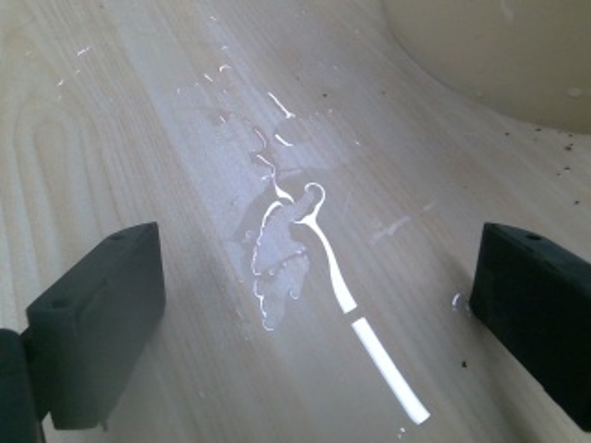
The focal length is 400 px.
- Depth to the spill located at (x=289, y=240), please.
- 0.112 m
- What's the distance to the cream container located at (x=538, y=56) from the camera position?
- 0.118 m
- Who is nearer to the camera, the spot at pixel (x=248, y=401) or the spot at pixel (x=536, y=207)?
- The spot at pixel (x=248, y=401)
- Which of the two, the spot at pixel (x=135, y=309) or the spot at pixel (x=434, y=227), is further from the camera?
- The spot at pixel (x=434, y=227)
